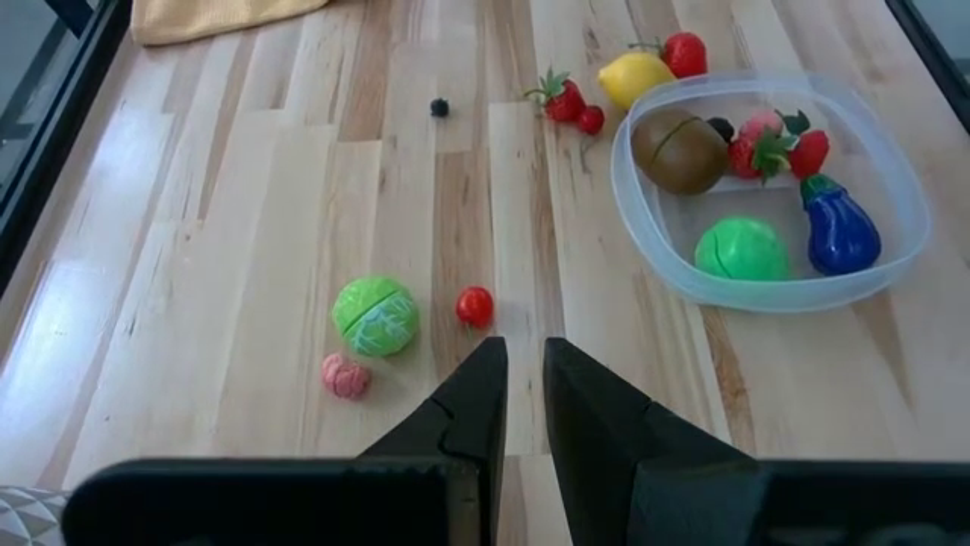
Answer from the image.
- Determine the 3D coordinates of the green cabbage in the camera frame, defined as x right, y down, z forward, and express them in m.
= (-0.068, 0.023, 0.291)
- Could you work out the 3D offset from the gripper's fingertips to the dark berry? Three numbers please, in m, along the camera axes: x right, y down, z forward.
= (-0.050, -0.156, 0.288)
